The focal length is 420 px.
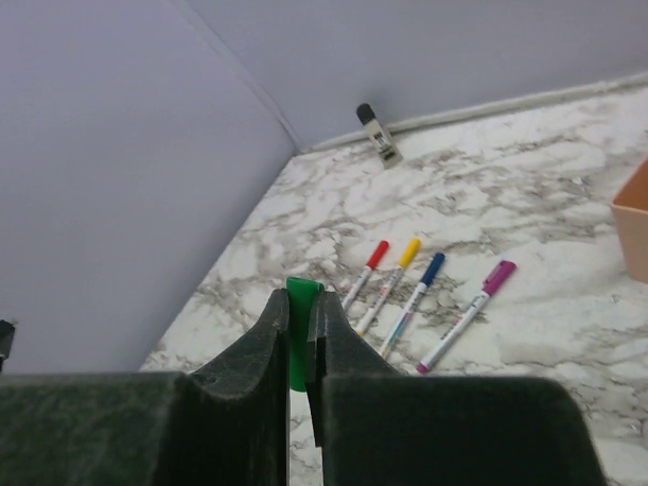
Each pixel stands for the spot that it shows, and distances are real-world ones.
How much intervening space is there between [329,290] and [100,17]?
581mm

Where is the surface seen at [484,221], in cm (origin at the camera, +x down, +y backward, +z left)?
(-2.5, -47.4, -18.2)

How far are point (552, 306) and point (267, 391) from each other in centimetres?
36.5

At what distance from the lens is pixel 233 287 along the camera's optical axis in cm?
69.9

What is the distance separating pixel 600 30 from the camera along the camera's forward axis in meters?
0.48

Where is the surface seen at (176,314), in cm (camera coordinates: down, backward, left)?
(13.4, -77.7, 27.5)

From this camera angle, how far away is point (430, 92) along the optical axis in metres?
0.67

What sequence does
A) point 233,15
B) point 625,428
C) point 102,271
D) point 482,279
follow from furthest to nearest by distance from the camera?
point 233,15 → point 102,271 → point 482,279 → point 625,428

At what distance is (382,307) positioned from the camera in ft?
1.56

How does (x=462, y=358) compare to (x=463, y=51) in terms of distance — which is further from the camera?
(x=463, y=51)

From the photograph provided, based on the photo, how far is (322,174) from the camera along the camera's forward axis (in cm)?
78.5

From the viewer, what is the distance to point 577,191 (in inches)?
16.80

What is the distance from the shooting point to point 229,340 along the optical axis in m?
0.61

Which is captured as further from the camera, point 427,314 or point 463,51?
point 463,51

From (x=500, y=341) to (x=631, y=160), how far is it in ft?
0.76

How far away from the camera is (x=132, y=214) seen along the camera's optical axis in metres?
0.72

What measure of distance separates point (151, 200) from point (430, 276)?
52.2 cm

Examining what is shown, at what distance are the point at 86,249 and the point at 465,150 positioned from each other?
60.4 centimetres

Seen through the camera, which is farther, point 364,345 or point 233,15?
point 233,15

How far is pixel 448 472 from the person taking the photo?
0.03 m

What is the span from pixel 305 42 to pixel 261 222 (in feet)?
1.07

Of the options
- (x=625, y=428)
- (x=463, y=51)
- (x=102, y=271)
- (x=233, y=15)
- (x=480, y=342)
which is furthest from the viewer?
(x=233, y=15)

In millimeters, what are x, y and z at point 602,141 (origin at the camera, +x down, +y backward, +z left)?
(-111, -452, -305)
